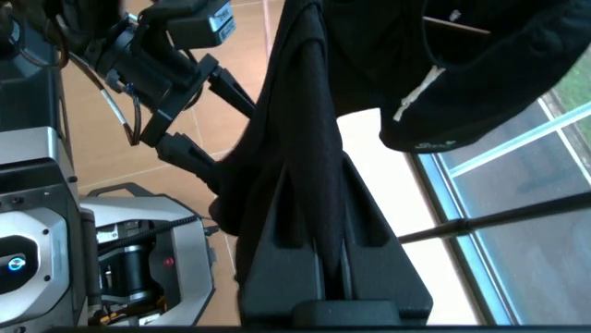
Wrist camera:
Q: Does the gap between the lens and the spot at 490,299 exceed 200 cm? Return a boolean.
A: false
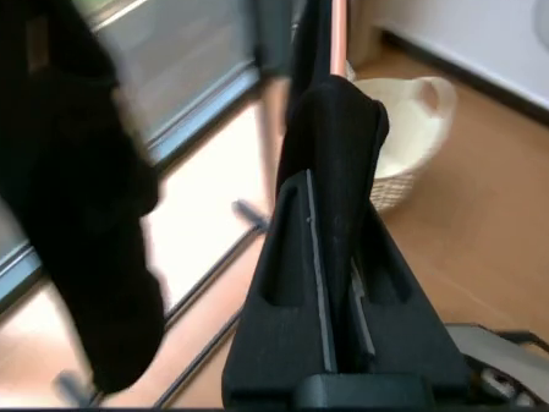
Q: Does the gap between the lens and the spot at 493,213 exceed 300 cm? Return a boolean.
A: false
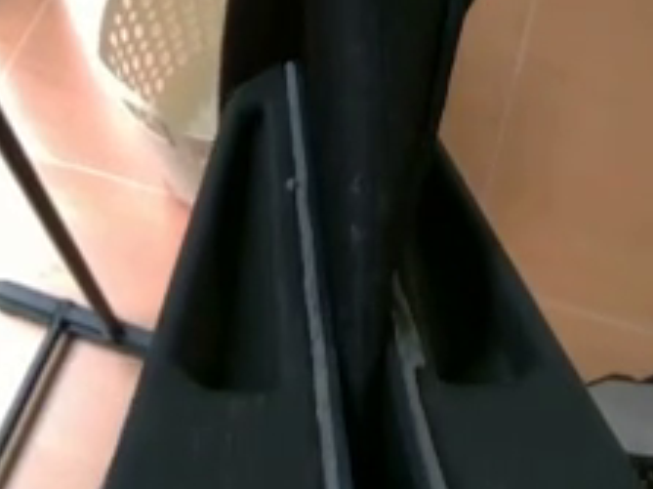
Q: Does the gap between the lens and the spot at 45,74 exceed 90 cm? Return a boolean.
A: true
